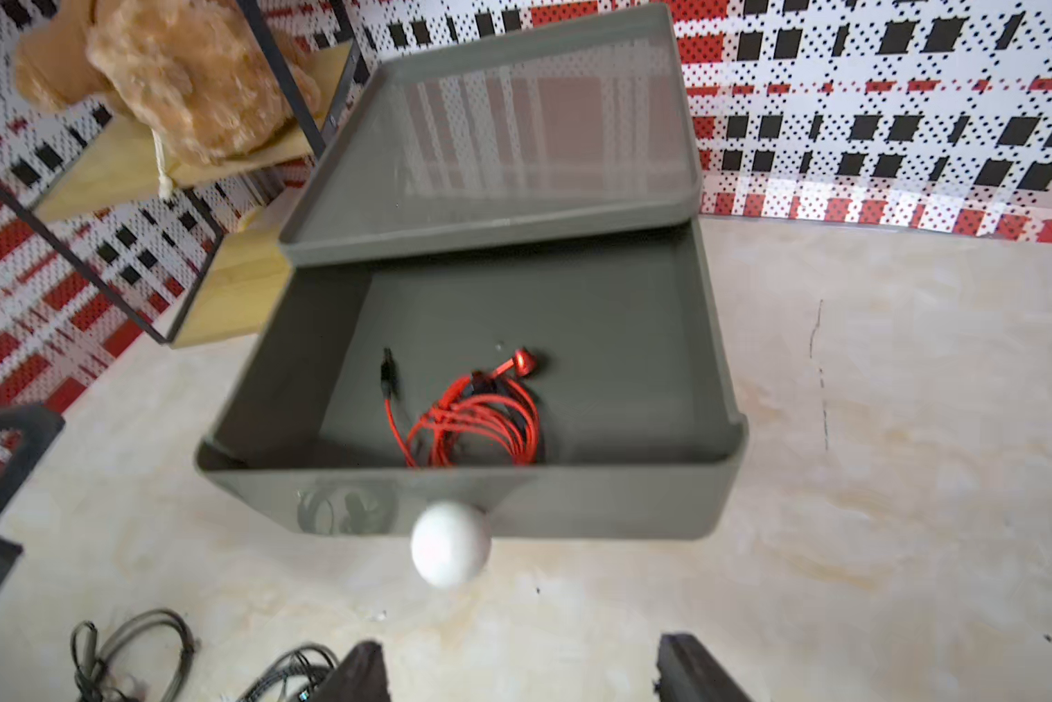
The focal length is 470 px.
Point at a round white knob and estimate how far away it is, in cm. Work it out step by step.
Location: (452, 535)
Edges: (411, 544), (490, 544)
Apparent size = 490 - 411 = 79 px
Physical size: about 2.7 cm
Distance = focal length * physical size / apparent size = 470 * 2.7 / 79 = 16.1 cm
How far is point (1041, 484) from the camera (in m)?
0.300
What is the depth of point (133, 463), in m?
0.479
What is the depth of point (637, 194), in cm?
19.9
